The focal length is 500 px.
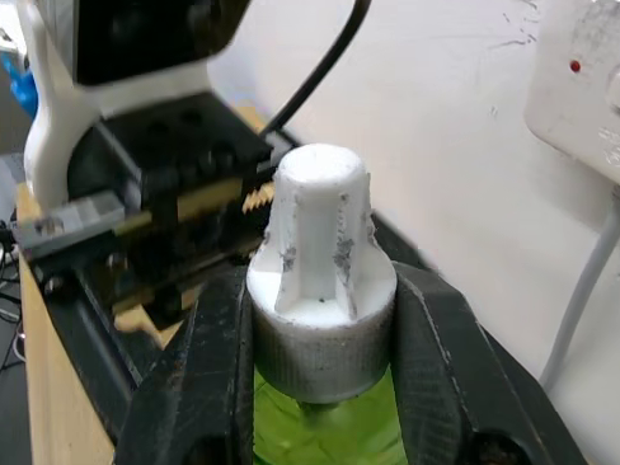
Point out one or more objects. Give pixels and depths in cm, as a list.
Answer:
- white cap (316, 267): 7.8 cm

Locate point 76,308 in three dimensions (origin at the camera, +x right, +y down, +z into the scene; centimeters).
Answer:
(-5.6, 1.8, 11.7)

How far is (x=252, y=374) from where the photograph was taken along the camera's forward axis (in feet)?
0.238

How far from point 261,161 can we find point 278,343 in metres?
0.066

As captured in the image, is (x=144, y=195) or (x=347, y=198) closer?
(x=347, y=198)

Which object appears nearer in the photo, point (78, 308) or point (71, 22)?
point (71, 22)

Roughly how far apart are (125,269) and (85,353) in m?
0.029

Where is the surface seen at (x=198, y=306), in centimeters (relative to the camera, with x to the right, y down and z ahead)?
(-1.8, 1.2, 7.8)

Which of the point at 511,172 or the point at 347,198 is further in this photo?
the point at 511,172

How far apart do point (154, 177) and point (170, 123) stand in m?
0.021

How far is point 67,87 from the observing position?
122mm

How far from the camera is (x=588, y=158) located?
0.681ft

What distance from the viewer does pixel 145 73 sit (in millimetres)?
117

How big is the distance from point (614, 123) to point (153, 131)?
16.6cm

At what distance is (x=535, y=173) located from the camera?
26.7 cm

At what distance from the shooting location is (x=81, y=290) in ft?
0.398

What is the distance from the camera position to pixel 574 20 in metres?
0.188

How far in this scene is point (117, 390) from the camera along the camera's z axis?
0.342 ft
